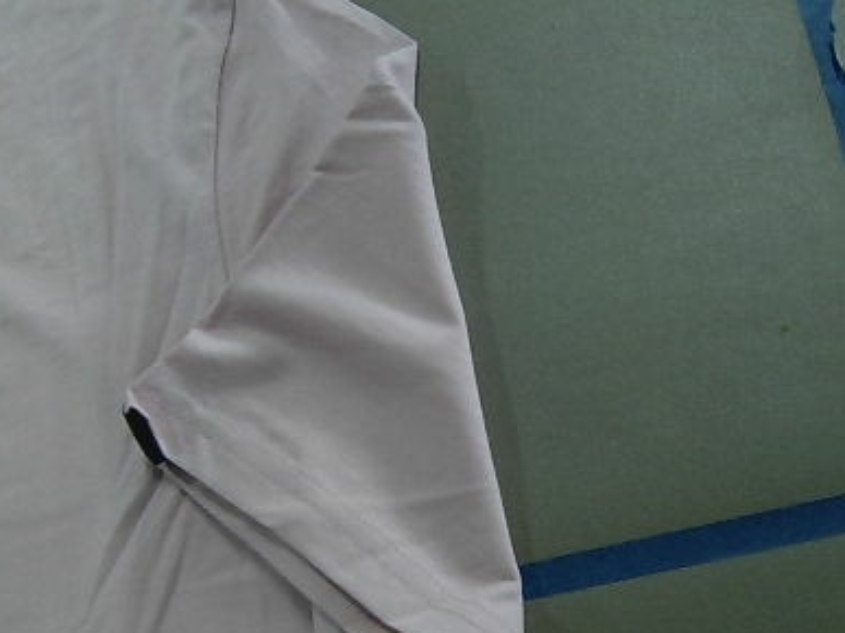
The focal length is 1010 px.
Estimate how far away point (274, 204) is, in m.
0.32
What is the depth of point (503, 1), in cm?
32.0
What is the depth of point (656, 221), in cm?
29.4
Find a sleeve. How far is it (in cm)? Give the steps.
Position in the image: (317, 417)
Endpoints: (137, 436), (472, 369)
Size in the image = √((472 − 137)² + (436 − 369)²) = 342 px
Actual size ≈ 10.0 cm
Distance = focal length × actual size ÷ size in the image = 1010 × 10.0 ÷ 342 = 29.5 cm
